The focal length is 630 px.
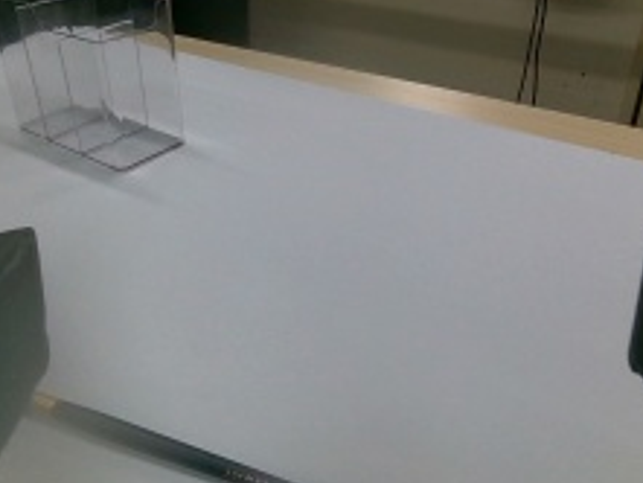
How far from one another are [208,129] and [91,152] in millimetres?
85

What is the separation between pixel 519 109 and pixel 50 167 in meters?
0.37

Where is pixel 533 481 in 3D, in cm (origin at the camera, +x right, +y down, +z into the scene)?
(6.8, 7.7, 21.2)

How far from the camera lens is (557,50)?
146.4cm

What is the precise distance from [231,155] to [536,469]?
27.1cm

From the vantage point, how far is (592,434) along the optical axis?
0.23 meters

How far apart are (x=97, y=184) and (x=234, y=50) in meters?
0.34

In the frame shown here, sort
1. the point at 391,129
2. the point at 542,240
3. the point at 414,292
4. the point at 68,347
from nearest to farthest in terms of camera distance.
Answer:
1. the point at 68,347
2. the point at 414,292
3. the point at 542,240
4. the point at 391,129

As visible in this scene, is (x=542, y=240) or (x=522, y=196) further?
(x=522, y=196)

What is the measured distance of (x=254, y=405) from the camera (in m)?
0.24

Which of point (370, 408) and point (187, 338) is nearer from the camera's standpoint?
point (370, 408)

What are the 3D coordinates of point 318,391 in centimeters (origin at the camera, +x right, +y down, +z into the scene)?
(-0.2, 5.7, 24.4)

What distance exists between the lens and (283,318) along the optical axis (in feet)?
0.91

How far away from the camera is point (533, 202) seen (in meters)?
0.36

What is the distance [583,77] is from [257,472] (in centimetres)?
147.0

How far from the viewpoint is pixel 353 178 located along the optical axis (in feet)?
1.26

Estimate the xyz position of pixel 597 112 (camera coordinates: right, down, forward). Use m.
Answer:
(0.638, -0.302, 1.493)

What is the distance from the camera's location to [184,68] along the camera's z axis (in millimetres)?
559

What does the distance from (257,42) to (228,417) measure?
176.3cm

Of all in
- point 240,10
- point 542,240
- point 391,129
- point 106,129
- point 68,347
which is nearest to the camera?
point 68,347

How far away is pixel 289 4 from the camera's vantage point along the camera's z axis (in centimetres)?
174.8

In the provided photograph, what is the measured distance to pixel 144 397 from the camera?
0.24 meters

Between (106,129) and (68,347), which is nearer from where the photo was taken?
(68,347)
